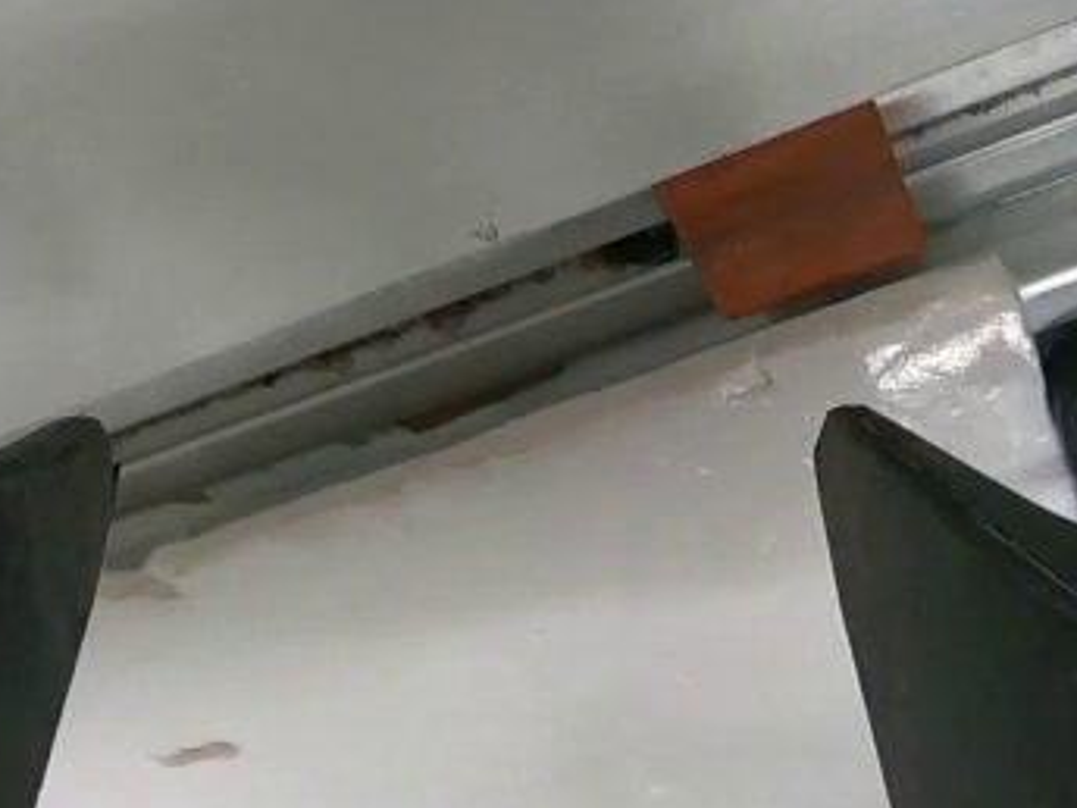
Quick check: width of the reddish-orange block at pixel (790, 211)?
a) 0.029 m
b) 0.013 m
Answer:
a
